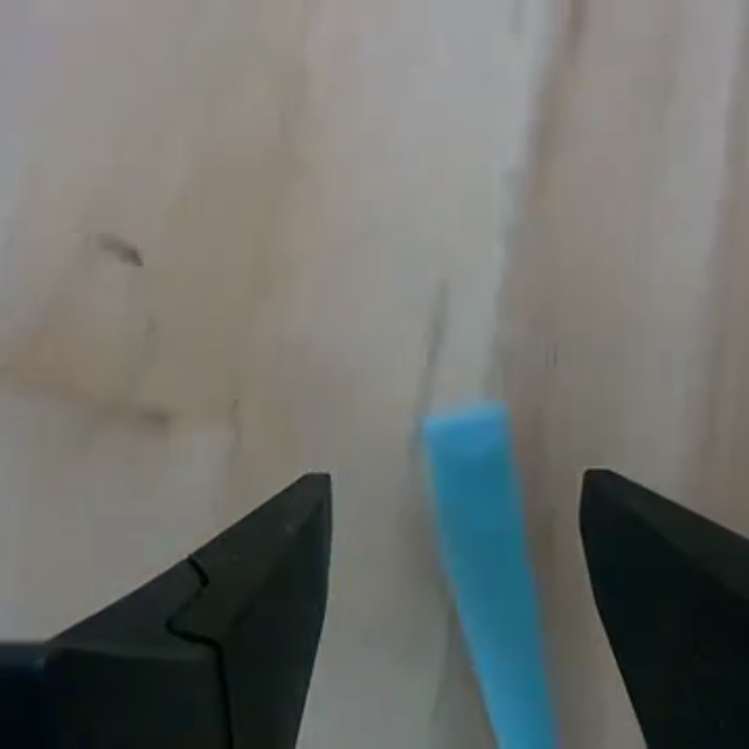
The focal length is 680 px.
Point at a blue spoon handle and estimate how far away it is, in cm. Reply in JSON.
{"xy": [481, 552], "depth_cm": 12.6}
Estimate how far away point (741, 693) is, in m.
0.065
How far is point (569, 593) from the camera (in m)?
0.132
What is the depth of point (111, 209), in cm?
12.0
